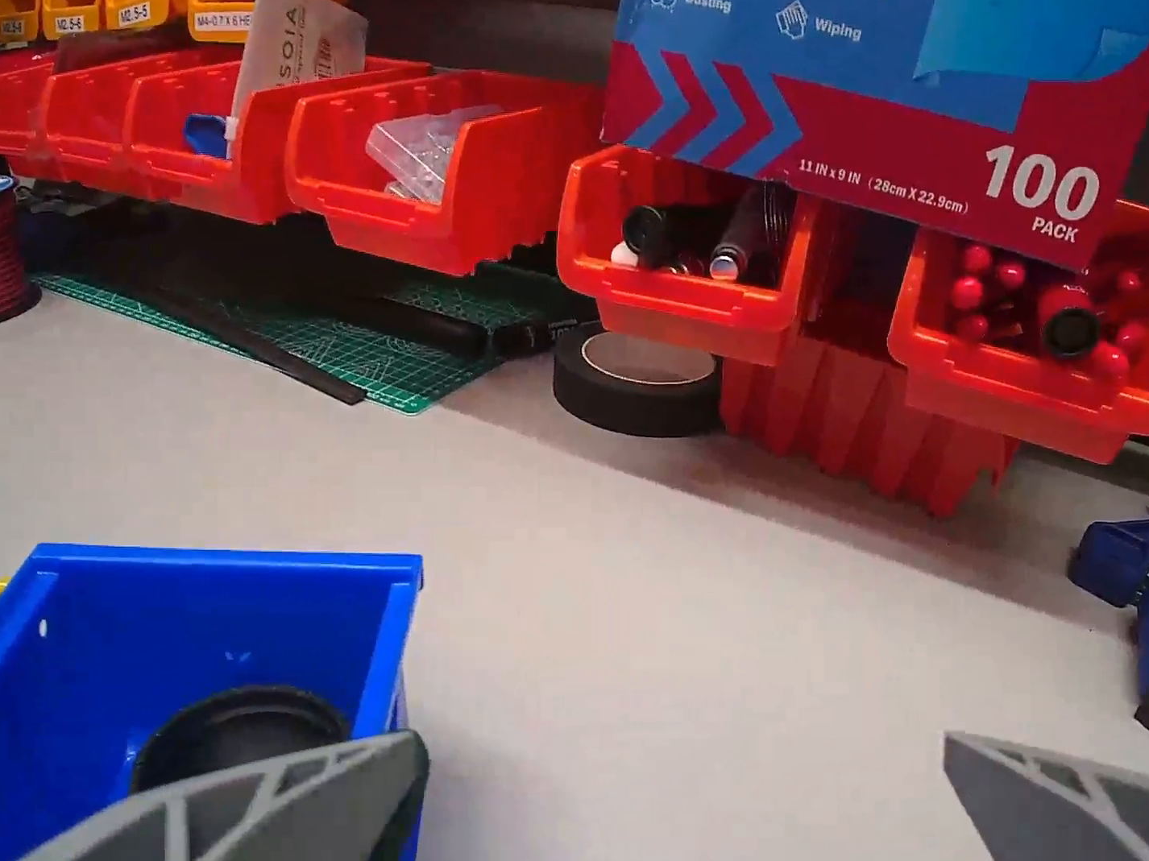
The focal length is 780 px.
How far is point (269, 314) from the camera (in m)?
0.507
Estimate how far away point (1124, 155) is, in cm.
22.4
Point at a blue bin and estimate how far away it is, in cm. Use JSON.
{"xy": [198, 599], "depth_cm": 20.0}
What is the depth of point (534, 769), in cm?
24.6
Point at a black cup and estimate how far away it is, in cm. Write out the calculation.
Pixel: (244, 724)
Edge pixels: (140, 751), (331, 704)
Apparent size = √((331 − 140)² + (751 − 704)²) = 197 px
True size ≈ 5.0 cm
Depth = focal length × true size ÷ apparent size = 780 × 5.0 ÷ 197 = 19.8 cm
